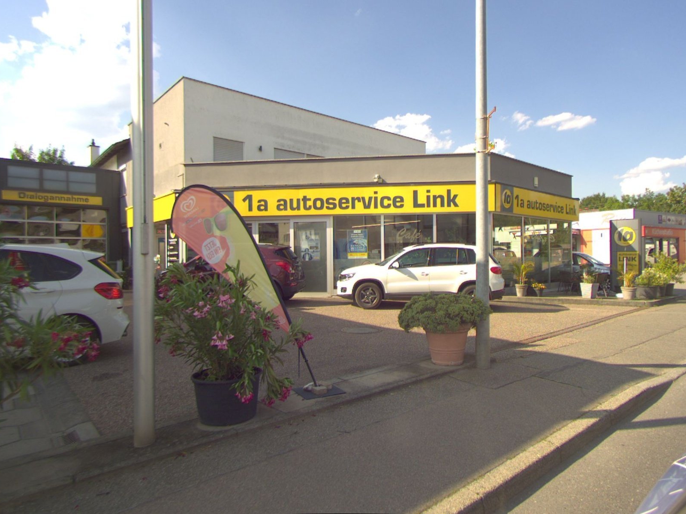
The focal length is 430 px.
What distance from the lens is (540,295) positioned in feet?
40.4

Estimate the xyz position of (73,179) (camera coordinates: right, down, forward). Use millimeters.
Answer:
(-11755, -3272, 18610)

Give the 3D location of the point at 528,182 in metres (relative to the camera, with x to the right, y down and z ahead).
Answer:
(6.09, -2.35, 13.95)

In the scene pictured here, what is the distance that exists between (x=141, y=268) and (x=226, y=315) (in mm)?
7005

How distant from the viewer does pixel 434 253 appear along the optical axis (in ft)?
34.9

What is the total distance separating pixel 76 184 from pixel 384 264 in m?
15.3

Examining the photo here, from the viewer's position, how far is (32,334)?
5.36 meters

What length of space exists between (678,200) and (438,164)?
7534 cm

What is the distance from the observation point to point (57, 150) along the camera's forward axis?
41356 millimetres

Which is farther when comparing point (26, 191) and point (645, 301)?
point (26, 191)

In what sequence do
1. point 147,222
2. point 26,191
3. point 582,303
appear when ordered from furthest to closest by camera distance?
point 26,191
point 582,303
point 147,222

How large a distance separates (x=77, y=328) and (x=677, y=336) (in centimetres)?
936

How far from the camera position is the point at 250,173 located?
13426 millimetres

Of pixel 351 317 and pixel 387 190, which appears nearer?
pixel 351 317

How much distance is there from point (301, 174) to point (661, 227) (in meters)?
30.7

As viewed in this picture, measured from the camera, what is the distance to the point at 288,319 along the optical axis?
904cm

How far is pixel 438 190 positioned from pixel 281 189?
15.6ft

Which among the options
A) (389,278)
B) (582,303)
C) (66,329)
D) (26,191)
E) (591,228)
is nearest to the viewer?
(66,329)

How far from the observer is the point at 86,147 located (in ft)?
88.3

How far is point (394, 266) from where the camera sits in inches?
419

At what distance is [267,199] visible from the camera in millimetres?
13144

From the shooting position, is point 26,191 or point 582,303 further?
point 26,191

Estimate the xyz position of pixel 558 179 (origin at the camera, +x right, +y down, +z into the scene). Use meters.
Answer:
(7.79, -2.71, 15.34)
